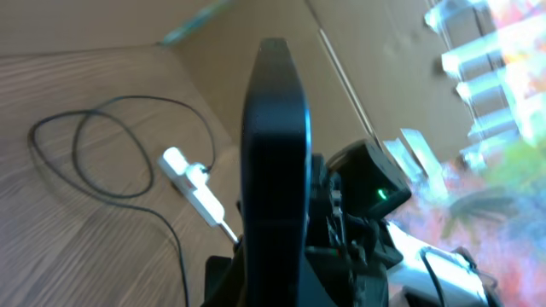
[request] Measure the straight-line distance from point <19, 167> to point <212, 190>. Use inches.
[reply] Around 16.4 inches
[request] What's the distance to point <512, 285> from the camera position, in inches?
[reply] Around 45.6 inches
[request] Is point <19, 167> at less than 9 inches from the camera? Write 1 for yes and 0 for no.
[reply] 0
